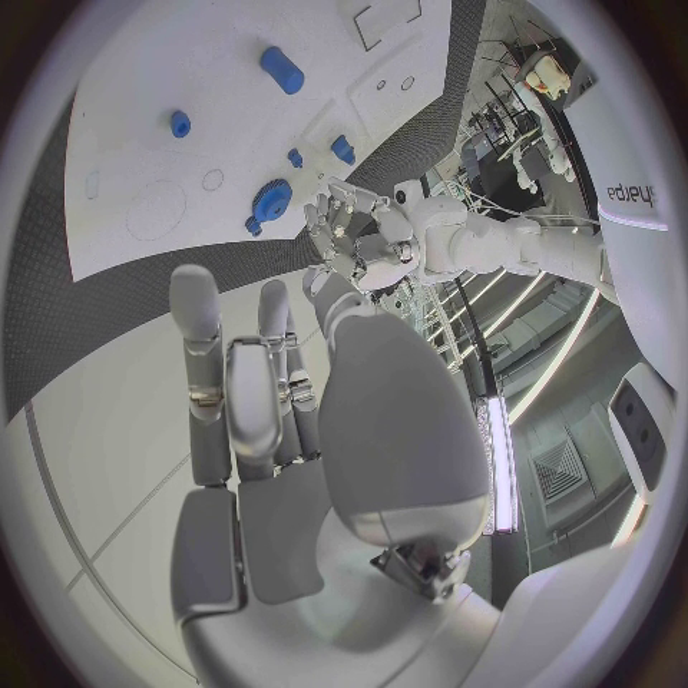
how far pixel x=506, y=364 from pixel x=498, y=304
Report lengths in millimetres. ~804 mm.
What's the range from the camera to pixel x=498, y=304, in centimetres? ~233.9 cm.
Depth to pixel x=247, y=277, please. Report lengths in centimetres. ~41.0 cm.
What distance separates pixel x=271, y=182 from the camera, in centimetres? ~21.4 cm.
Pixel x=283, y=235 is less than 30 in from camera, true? Yep.
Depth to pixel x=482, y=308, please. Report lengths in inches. ~99.3 in.
